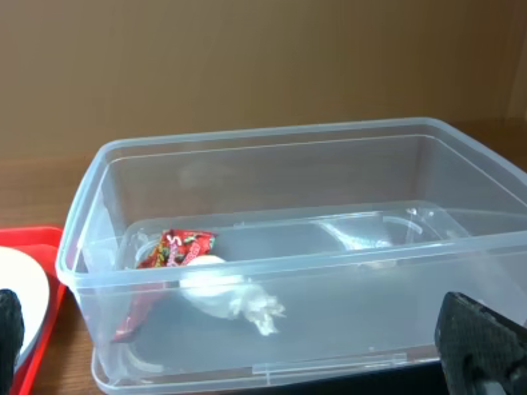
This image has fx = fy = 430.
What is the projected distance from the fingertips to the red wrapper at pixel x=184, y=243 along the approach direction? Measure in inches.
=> 9.8 inches.
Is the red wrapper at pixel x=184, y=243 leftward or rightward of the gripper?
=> Left, that's it.
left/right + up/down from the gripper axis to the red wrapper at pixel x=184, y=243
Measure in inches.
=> It's 1.7 inches to the left and 6.5 inches down in the gripper's frame.
